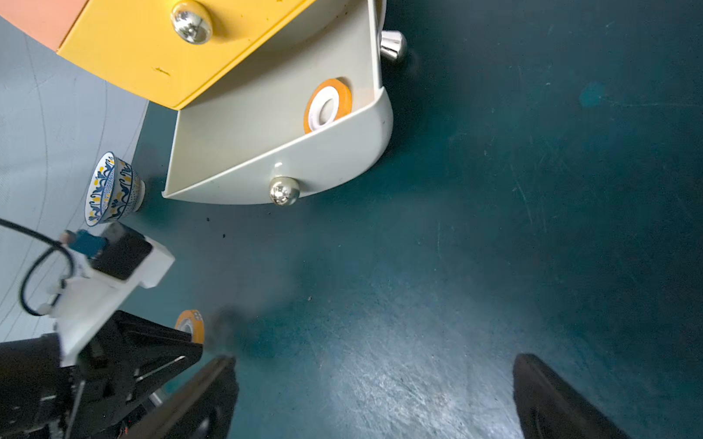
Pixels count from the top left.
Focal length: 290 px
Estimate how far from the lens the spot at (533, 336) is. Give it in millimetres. 168mm.
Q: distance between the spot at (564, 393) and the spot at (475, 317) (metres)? 0.116m.
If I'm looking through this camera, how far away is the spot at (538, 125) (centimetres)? 18.6cm.
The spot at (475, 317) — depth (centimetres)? 18.7cm.
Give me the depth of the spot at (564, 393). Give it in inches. 3.0in.
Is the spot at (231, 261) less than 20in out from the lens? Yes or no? Yes.
